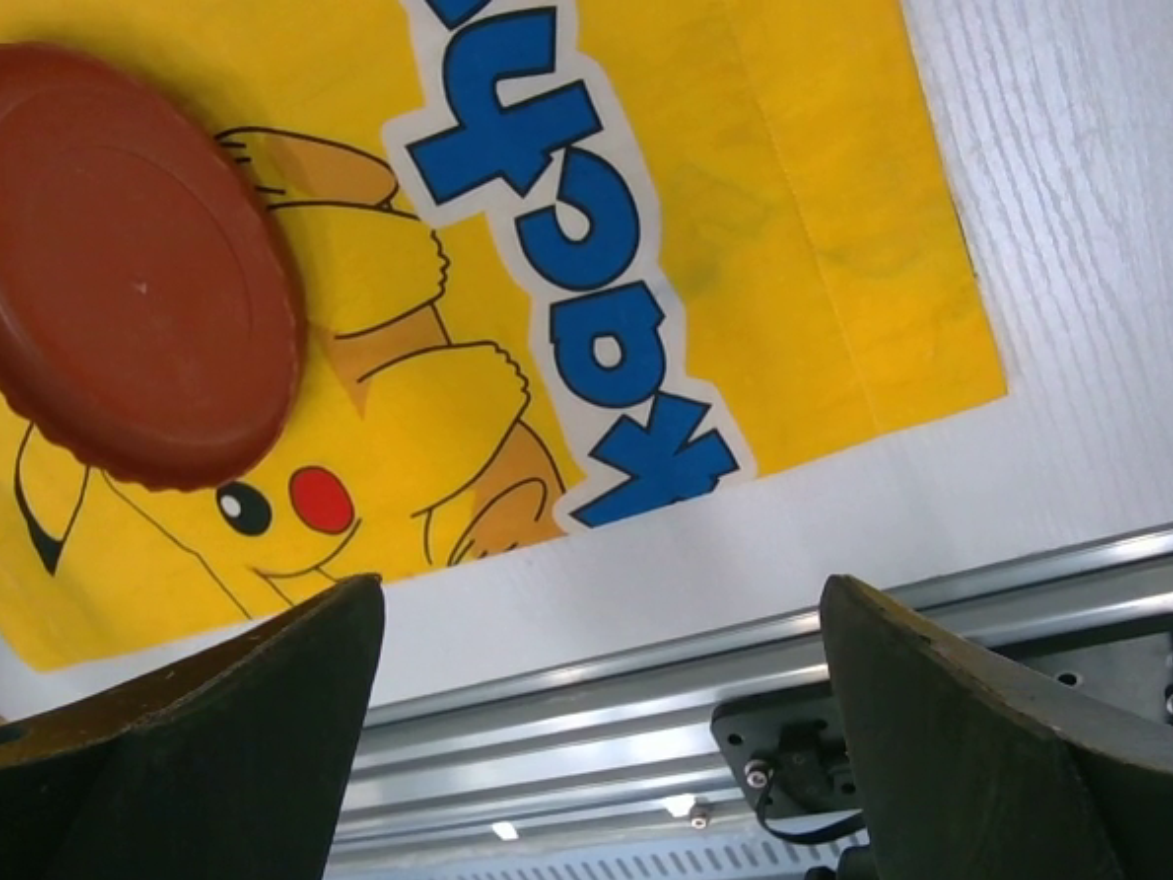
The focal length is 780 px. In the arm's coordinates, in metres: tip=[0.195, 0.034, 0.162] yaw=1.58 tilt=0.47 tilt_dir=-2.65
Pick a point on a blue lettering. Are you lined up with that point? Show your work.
Blue lettering: pixel (669, 468)
Going straight down, the gripper lands at: (700, 356)
Error right in the image ≈ -0.009 m
Error up in the image ≈ -0.047 m
Image right, in the arm's axes = (cos(yaw), sin(yaw)) = (cos(1.58), sin(1.58)) = (-0.009, 1.000)
Image up, in the arm's axes = (-sin(yaw), cos(yaw)) = (-1.000, -0.009)
Move = error right × image right + error up × image up = -0.009 × (-0.009, 1.000) + (-0.047) × (-1.000, -0.009) = (0.047, -0.009) m
New position = tip + move = (0.195, 0.034) + (0.047, -0.009) = (0.242, 0.025) m
Length of the move = √(0.047² + (-0.009)²) = 0.048 m
Lined up (within 0.02 m)? 0.048 ≥ 0.02, so no
